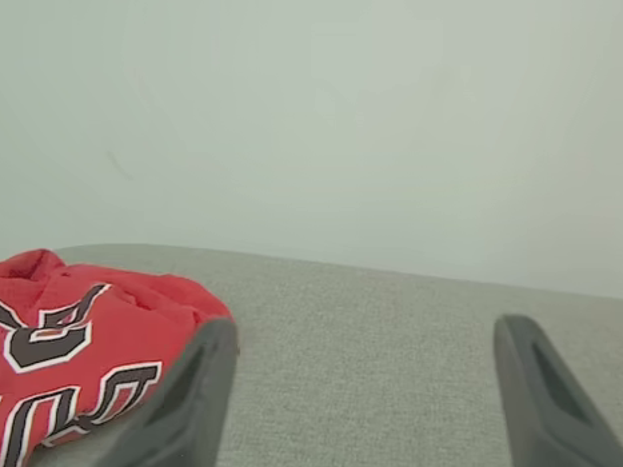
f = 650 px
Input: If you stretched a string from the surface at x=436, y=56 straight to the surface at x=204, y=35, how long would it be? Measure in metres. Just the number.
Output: 0.216
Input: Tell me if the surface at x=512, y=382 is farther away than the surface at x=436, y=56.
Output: No.
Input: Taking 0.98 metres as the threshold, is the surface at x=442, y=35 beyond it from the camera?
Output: No.
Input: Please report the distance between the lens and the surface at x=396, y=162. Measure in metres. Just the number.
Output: 0.641
